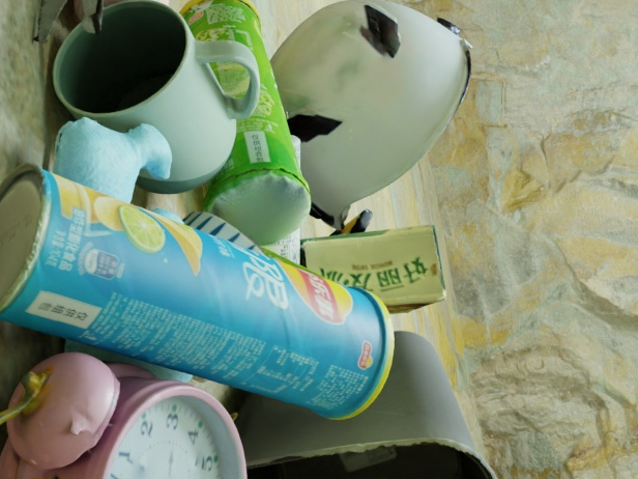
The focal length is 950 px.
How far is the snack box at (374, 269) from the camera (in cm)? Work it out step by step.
Endpoints: (301, 264), (438, 249)
True span ≈ 12.6 cm
Apparent span = √((438 − 301)² + (264 − 249)²) = 138 px
Depth = focal length × true span / apparent span = 950 × 12.6 / 138 = 86.7 cm
